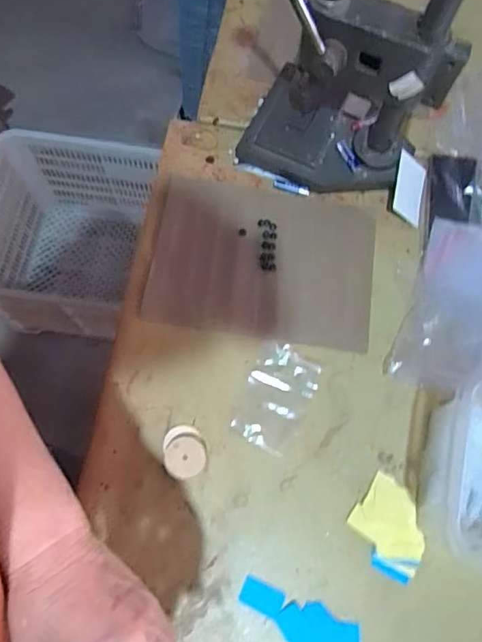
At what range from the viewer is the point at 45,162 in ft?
4.225

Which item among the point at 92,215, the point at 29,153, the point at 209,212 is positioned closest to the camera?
the point at 209,212

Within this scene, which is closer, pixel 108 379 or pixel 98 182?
pixel 108 379

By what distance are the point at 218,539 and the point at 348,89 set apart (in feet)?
1.969

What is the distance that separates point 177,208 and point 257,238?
0.114 m

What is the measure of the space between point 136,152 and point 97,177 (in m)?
0.172

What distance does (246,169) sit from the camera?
0.672 meters

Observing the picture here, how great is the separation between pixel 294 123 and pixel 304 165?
0.067 m

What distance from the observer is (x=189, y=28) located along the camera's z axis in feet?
3.955

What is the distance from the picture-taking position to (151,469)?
0.541m

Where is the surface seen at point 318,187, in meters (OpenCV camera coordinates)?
(0.107, -0.184, 0.658)

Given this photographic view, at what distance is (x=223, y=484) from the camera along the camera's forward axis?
53.9cm

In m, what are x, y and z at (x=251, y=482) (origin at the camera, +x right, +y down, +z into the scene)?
(0.012, 0.176, 0.539)

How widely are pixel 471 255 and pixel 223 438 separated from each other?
386 millimetres

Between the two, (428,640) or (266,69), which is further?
(266,69)

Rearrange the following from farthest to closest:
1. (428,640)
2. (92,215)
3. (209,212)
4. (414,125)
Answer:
(92,215), (414,125), (209,212), (428,640)

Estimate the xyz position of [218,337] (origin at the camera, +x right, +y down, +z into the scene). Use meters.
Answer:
(-0.027, 0.020, 0.592)

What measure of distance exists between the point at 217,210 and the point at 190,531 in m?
0.388

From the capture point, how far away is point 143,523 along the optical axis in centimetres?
52.2

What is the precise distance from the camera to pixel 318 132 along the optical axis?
65.7cm

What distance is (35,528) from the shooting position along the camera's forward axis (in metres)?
0.303

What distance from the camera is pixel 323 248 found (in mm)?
658

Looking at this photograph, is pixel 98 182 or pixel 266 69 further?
pixel 98 182
